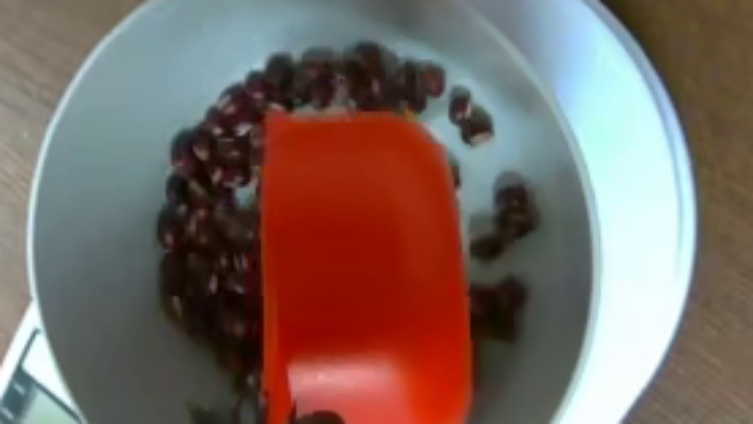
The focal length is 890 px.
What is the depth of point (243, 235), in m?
0.218
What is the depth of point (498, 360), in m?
0.194
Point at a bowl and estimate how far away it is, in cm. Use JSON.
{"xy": [275, 1], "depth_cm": 19.6}
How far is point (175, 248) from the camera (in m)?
0.226
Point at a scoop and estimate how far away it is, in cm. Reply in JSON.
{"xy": [360, 210], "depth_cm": 13.2}
